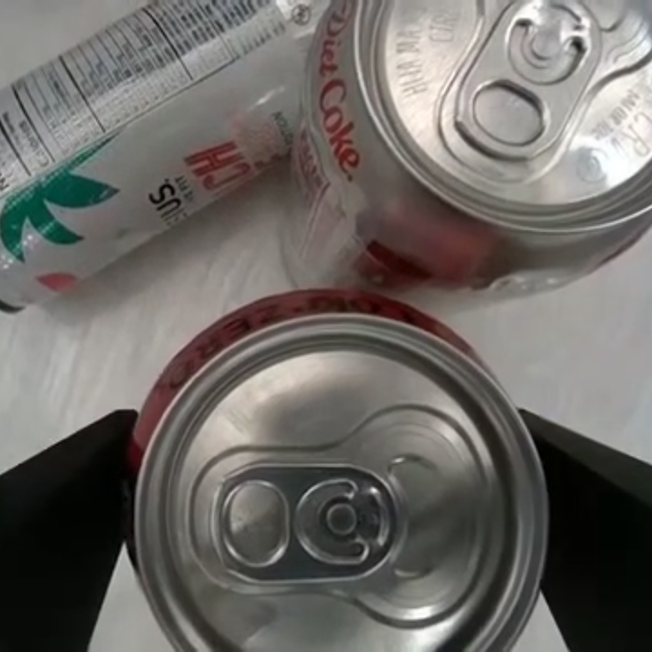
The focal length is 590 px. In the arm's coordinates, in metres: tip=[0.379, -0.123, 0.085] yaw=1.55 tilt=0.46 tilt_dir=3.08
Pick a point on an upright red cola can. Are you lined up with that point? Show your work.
Upright red cola can: pixel (339, 489)
Going straight down, the gripper lands at: (309, 433)
Error right in the picture ≈ 0.001 m
Error up in the picture ≈ -0.006 m
Picture right, in the arm's axes = (cos(yaw), sin(yaw)) = (cos(1.55), sin(1.55)) = (0.021, 1.000)
Picture up, in the arm's axes = (-sin(yaw), cos(yaw)) = (-1.000, 0.021)
Move = error right × picture right + error up × picture up = 0.001 × (0.021, 1.000) + (-0.006) × (-1.000, 0.021) = (0.006, 0.001) m
New position = tip + move = (0.379, -0.123) + (0.006, 0.001) = (0.385, -0.122) m
Length of the move = √(0.006² + 0.001²) = 0.006 m
Lined up (within 0.02 m)? 0.006 < 0.02, so yes
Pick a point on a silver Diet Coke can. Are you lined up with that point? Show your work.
Silver Diet Coke can: pixel (522, 125)
Going straight down, the gripper lands at: (309, 433)
Error right in the picture ≈ 0.027 m
Error up in the picture ≈ 0.045 m
Picture right, in the arm's axes = (cos(yaw), sin(yaw)) = (cos(1.55), sin(1.55)) = (0.021, 1.000)
Picture up, in the arm's axes = (-sin(yaw), cos(yaw)) = (-1.000, 0.021)
Move = error right × picture right + error up × picture up = 0.027 × (0.021, 1.000) + 0.045 × (-1.000, 0.021) = (-0.044, 0.028) m
New position = tip + move = (0.379, -0.123) + (-0.044, 0.028) = (0.335, -0.095) m
Length of the move = √((-0.044)² + 0.028²) = 0.052 m
Lined up (within 0.02 m)? 0.052 ≥ 0.02, so no
